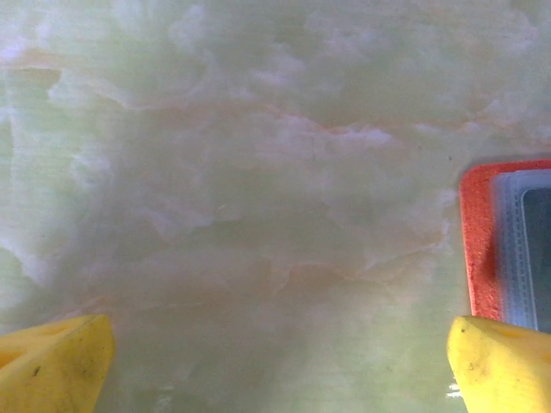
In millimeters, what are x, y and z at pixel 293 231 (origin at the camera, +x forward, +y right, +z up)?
(103, 5, -8)

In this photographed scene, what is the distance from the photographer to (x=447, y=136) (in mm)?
107

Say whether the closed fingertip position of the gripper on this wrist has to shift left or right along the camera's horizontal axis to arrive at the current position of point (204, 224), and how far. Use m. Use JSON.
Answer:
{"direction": "left", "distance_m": 0.022}

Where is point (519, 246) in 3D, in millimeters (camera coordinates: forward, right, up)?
(99, 72, -12)

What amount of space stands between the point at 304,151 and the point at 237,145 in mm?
21

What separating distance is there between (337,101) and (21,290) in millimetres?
110

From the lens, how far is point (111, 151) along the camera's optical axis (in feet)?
0.332

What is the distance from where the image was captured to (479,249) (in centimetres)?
10.5

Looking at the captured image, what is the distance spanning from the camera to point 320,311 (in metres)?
0.102

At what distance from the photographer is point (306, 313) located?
0.102 m

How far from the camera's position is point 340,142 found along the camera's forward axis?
4.13 inches

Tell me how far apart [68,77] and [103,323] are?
0.241 ft

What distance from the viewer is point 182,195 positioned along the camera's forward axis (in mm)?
102

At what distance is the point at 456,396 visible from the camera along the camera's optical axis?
102mm

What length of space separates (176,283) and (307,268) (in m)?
0.040

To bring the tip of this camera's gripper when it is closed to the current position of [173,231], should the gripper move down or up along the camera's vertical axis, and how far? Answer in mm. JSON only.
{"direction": "up", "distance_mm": 22}

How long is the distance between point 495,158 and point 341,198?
5.2 centimetres

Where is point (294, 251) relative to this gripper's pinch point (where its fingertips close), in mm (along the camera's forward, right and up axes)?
(7, 4, 16)

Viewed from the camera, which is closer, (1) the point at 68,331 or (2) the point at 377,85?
(1) the point at 68,331

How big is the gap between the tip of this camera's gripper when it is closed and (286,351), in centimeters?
1.5

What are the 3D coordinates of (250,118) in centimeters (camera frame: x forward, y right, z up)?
(10.4, -0.8, 2.7)

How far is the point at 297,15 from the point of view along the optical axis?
0.350ft

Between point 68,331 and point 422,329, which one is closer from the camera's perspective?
point 68,331

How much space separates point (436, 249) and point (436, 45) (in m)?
0.066
